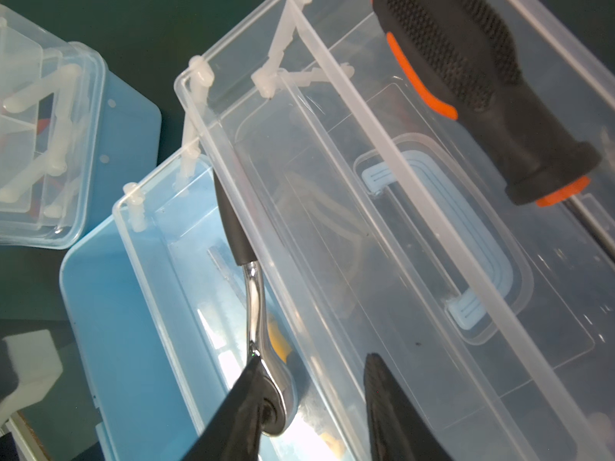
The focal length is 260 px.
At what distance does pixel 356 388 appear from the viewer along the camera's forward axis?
13.9cm

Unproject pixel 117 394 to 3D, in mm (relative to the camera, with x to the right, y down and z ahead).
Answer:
(-141, 114, 190)

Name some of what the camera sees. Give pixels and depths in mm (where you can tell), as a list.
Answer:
- ratchet (254,291)
- black-orange screwdriver (483,92): 84 mm

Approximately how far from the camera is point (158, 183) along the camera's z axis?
0.629ft

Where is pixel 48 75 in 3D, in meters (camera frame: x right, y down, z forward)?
(-0.195, -0.109, 0.189)

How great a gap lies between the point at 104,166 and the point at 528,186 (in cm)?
27.5

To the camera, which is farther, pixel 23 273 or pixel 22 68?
pixel 23 273

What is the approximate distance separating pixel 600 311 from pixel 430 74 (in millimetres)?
202

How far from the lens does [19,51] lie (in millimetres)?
184

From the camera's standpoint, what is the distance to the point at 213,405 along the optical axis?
21.6cm

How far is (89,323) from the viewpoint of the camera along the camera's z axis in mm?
195

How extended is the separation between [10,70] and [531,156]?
31.4 centimetres

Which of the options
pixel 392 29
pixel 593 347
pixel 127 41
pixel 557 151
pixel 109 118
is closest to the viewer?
pixel 557 151

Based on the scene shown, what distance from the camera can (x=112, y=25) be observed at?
1.033 feet

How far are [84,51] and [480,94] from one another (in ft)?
0.895

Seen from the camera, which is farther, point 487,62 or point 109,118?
point 109,118

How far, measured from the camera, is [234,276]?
0.240 m

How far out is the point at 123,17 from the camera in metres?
0.311
